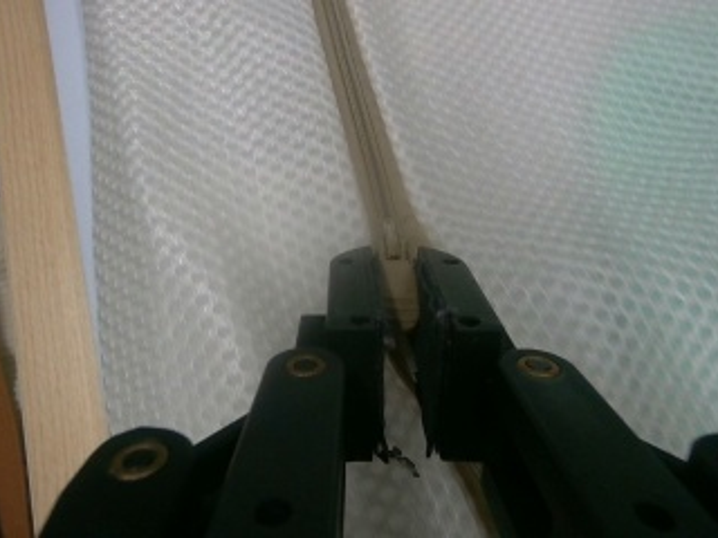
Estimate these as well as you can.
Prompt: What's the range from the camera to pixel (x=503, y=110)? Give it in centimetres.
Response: 14.8 cm.

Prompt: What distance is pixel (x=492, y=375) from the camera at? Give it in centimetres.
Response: 7.4 cm.

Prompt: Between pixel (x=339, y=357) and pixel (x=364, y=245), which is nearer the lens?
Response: Pixel (x=339, y=357).

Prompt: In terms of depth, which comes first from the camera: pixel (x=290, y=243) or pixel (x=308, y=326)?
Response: Pixel (x=308, y=326).

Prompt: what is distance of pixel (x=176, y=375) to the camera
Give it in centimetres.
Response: 11.7 cm.

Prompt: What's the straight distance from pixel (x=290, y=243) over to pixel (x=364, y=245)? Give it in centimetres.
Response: 2.3 cm.

